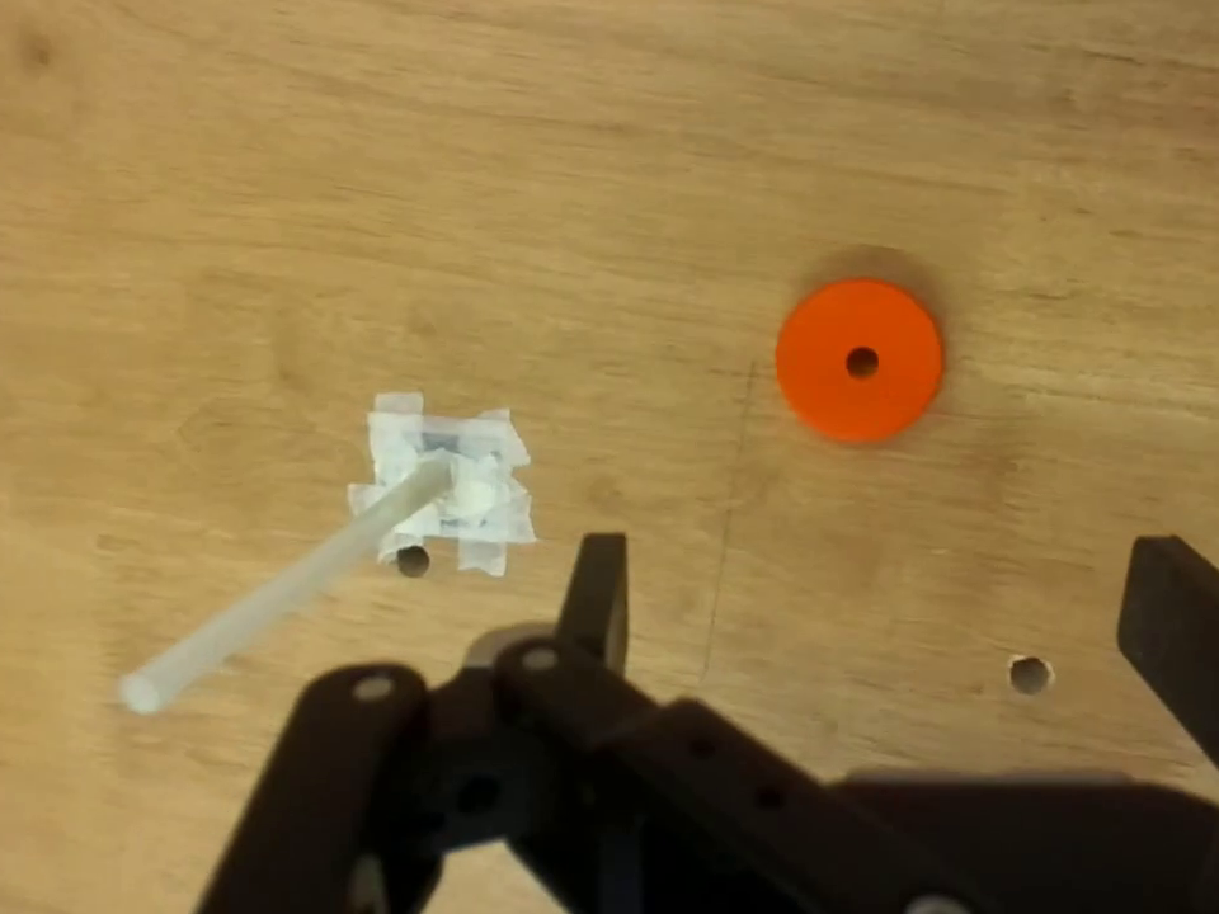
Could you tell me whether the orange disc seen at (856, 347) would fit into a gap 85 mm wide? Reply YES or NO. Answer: YES
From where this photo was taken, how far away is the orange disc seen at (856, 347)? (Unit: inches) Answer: 8.2 in
